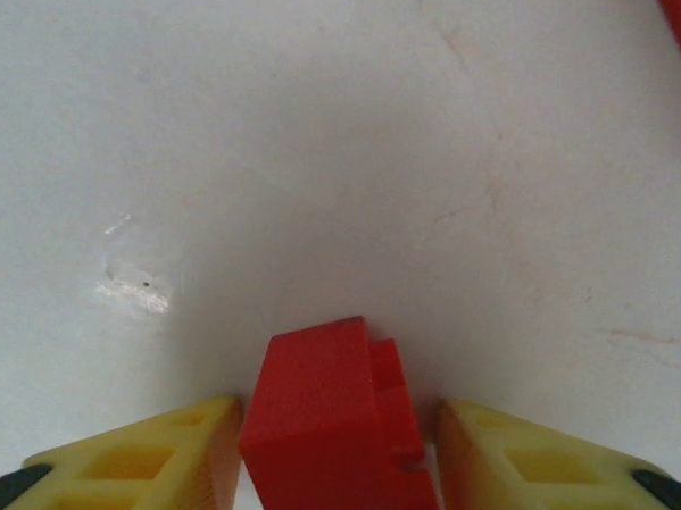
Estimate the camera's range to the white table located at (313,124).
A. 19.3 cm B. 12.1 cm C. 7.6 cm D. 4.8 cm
C

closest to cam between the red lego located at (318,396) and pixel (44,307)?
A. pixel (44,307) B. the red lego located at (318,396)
B

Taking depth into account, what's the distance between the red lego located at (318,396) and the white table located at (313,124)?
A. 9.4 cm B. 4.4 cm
B

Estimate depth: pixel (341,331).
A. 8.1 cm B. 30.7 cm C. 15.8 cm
A

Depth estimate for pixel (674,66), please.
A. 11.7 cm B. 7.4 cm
B

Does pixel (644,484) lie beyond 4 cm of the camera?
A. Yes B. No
A

